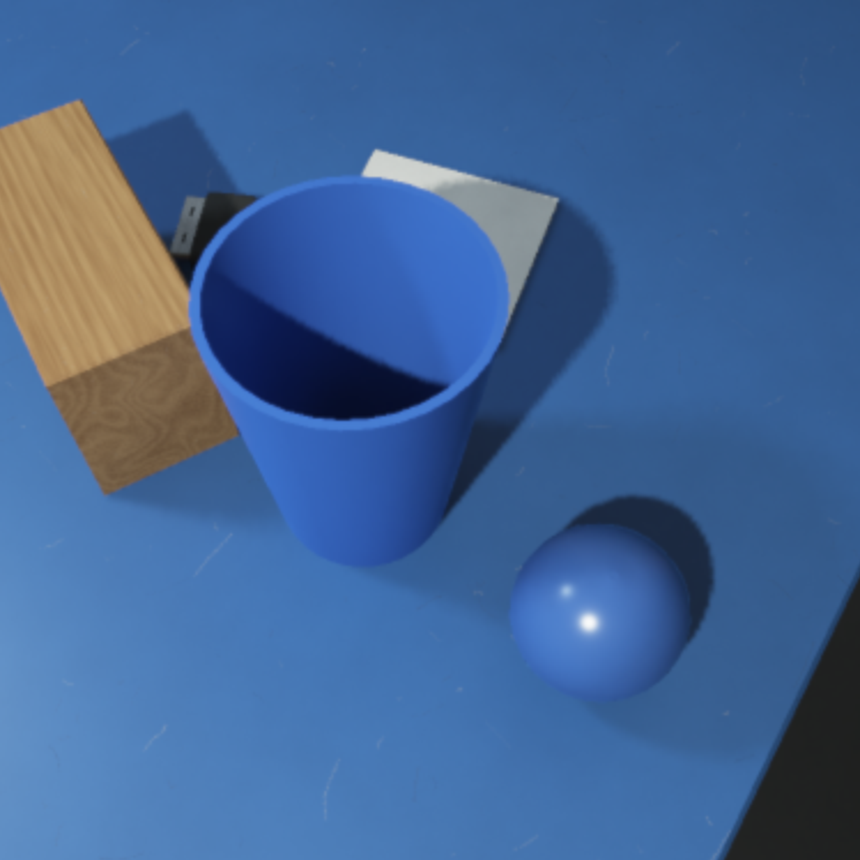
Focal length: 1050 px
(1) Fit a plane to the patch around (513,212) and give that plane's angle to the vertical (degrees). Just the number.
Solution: 90
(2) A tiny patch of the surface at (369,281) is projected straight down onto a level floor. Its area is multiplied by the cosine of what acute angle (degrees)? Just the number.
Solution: 83
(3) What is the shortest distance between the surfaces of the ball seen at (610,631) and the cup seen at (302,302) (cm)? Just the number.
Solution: 3
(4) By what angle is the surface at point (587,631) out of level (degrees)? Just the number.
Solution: 38
